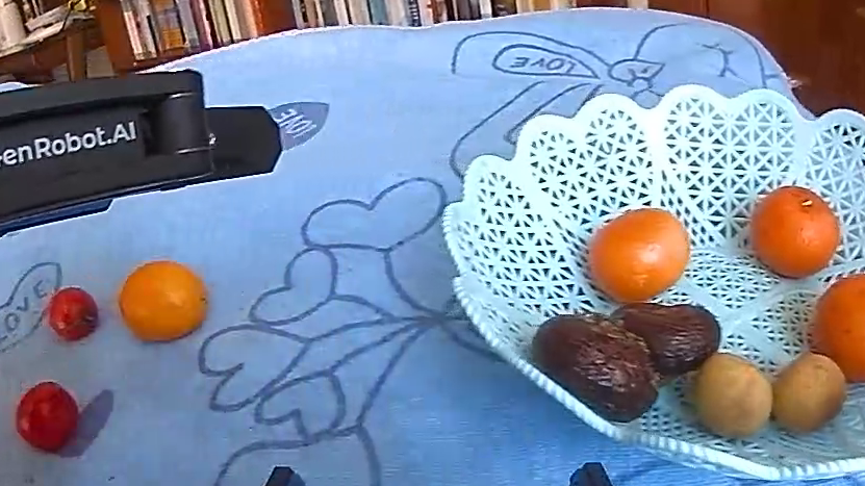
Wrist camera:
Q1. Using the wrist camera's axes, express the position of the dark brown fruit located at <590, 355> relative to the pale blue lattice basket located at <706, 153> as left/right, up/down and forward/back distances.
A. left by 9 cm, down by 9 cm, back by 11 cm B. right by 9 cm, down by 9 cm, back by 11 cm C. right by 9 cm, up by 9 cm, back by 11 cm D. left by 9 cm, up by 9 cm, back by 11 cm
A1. A.

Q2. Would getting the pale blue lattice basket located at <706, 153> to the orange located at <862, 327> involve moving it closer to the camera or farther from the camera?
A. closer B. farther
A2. A.

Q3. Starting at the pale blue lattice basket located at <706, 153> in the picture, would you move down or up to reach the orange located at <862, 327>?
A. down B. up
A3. A.

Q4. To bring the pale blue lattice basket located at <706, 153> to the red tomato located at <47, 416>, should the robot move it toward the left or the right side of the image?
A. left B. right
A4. A.

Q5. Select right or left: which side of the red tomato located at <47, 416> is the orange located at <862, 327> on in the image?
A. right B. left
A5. A.

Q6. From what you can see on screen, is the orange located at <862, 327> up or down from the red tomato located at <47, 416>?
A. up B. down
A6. A.

